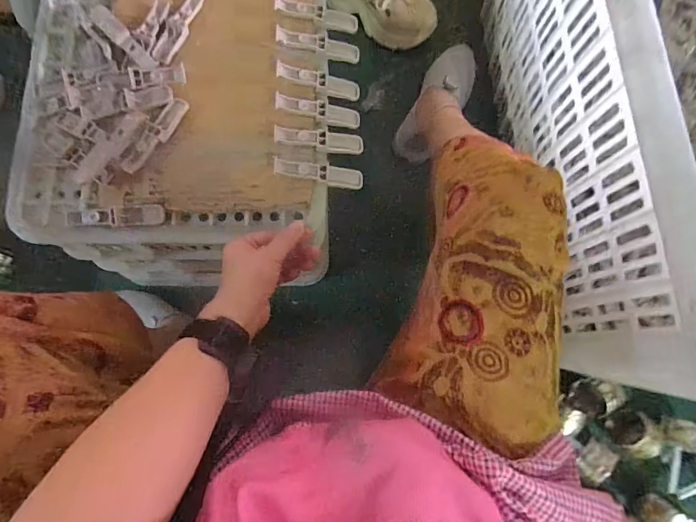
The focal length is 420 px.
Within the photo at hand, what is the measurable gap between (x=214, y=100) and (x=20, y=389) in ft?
1.114

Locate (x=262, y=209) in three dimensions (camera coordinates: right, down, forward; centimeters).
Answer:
(-9.4, -5.6, 44.8)

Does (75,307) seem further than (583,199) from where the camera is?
No

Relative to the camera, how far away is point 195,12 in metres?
0.479

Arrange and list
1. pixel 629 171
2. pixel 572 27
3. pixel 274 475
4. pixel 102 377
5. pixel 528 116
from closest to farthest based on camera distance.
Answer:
pixel 274 475, pixel 102 377, pixel 629 171, pixel 572 27, pixel 528 116

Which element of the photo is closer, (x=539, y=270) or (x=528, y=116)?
(x=539, y=270)

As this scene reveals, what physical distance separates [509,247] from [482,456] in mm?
172

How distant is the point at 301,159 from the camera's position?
0.451m

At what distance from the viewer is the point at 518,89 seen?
0.680 meters

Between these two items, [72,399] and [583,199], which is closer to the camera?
[72,399]

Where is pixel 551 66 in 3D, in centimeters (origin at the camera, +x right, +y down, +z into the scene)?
(27.1, -26.0, 56.7)

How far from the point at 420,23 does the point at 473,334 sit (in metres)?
0.663

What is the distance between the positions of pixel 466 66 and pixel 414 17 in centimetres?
13.7

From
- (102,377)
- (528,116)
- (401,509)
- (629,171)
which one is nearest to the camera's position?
(401,509)

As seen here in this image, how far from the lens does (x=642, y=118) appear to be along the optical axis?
0.370 m

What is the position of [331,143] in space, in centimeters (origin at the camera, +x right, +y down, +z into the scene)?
(-1.9, -13.0, 45.9)

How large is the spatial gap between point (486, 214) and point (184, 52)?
378 mm

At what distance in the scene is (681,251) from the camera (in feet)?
1.121

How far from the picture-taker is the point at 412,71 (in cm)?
81.2

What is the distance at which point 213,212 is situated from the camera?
17.72 inches

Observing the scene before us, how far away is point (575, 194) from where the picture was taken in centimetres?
52.5

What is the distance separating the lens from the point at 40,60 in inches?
18.96

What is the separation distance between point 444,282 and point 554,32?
394 mm
